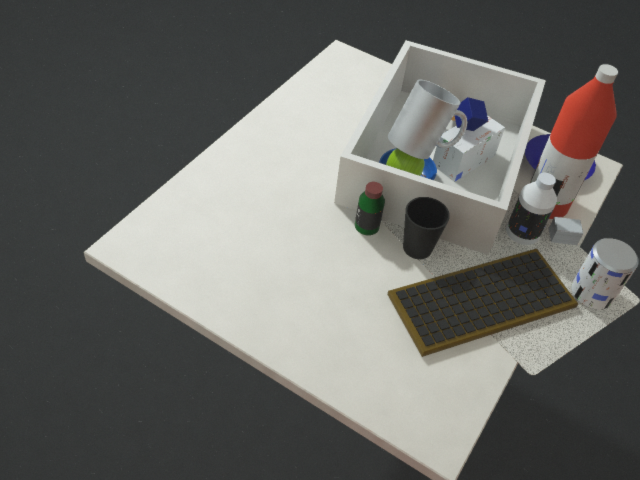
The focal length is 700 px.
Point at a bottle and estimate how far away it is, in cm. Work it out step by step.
Location: (532, 210)
Edges: (517, 200), (549, 215)
Span in pixels = √((549 − 517)² + (215 − 200)²) = 35 px
Physical span ≈ 6.2 cm
Depth = focal length × physical span / span in pixels = 700 × 6.2 / 35 = 124.0 cm
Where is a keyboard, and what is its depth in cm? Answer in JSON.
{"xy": [480, 301], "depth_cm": 117.2}
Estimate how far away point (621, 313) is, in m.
1.200
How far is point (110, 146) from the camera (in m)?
2.659
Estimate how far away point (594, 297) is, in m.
1.176
